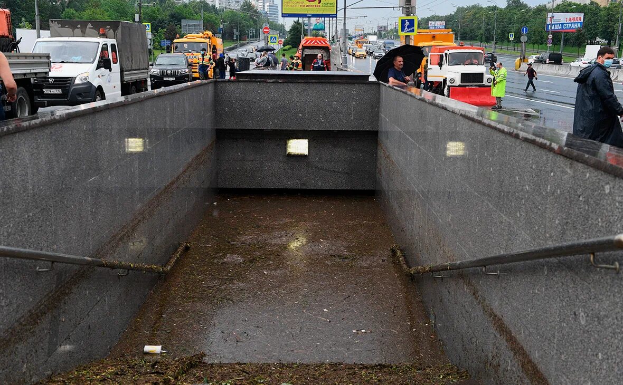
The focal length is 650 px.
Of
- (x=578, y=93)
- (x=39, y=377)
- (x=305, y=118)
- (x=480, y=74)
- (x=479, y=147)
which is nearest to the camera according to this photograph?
(x=39, y=377)

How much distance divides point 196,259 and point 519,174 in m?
6.64

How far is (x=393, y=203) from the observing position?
10938 millimetres

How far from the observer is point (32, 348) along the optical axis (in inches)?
164

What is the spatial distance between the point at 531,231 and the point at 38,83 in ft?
52.1

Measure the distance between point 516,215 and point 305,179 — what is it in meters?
10.8

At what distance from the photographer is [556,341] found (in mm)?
3223

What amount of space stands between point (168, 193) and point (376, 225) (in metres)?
4.46

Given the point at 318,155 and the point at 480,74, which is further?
the point at 480,74

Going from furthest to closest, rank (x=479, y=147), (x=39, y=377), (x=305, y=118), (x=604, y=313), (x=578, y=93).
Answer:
(x=305, y=118), (x=578, y=93), (x=479, y=147), (x=39, y=377), (x=604, y=313)

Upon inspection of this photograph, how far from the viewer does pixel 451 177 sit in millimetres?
6156

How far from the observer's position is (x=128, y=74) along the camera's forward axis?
23875mm

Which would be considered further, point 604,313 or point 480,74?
point 480,74

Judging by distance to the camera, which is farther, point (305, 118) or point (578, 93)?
point (305, 118)

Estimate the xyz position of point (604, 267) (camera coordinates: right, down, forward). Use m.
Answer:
(1.17, 0.30, 2.62)

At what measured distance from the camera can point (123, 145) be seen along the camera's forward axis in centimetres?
668

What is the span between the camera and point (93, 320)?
5684 millimetres

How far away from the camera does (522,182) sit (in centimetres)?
392

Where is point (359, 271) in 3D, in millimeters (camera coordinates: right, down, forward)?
(692, 1143, 9461)

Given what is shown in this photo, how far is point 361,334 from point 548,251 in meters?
4.30

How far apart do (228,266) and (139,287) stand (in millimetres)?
2191

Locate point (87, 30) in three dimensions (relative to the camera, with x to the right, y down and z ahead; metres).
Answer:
(-8.92, -6.46, 26.00)

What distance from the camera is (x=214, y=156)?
13.9m
